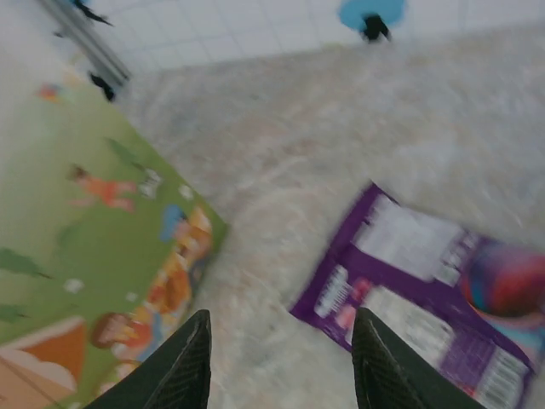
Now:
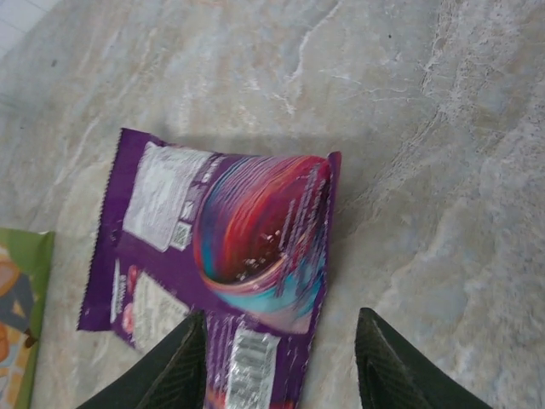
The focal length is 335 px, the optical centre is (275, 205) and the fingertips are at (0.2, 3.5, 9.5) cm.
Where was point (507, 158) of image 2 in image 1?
out of view
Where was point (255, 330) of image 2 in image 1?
[514, 355]
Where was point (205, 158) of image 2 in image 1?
[462, 231]
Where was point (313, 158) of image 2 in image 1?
out of view
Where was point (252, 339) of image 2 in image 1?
[509, 361]
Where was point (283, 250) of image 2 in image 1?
out of view
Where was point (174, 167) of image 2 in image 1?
[431, 227]
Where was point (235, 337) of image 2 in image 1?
[495, 354]
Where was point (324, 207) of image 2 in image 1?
out of view
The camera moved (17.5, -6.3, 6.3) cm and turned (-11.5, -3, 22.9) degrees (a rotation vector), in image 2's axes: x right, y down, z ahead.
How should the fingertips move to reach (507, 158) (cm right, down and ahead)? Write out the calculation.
Match in image 1: out of view, so can't triangulate
Depth by eye ≈ 11.4 cm
Right of the camera = (x - centre x) * depth / focal length = (507 - 275) * 11.4 / 335 = 7.9 cm
Down from the camera = (y - centre y) * depth / focal length = (158 - 205) * 11.4 / 335 = -1.6 cm
Offset = (right, down, depth) - fingertips = (7.9, -1.6, 11.4) - (0.2, 3.5, 9.5) = (7.7, -5.1, 1.9) cm
Is that point where the fingertips would close? no
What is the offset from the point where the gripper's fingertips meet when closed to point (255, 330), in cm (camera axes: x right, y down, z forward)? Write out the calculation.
Match in image 1: (514, 355)
Lens distortion: small
Without the rotation = (514, 355) rotated by (11.5, 3, -22.9) degrees = (558, 181)
Disparity in x = 558 - 255 = 303 px
Pixels from centre = 558 - 275 = 283 px
Depth = (focal length * move right - pixels from centre * move ahead) / disparity = (335 * 17.5 - 283 * 6.3) / 303 = (5862.5 - 1782.9) / 303 = 4079.6 / 303 = 13.5 cm
Right of the camera = (x - centre x) * depth / focal length = (255 - 275) * 13.5 / 335 = -0.8 cm
Down from the camera = (y - centre y) * depth / focal length = (330 - 205) * 13.5 / 335 = 5.0 cm
Offset = (right, down, depth) - fingertips = (-0.8, 5.0, 13.5) - (0.2, 3.5, 9.5) = (-1.0, 1.5, 4.0) cm
Is that point where the fingertips would close? no
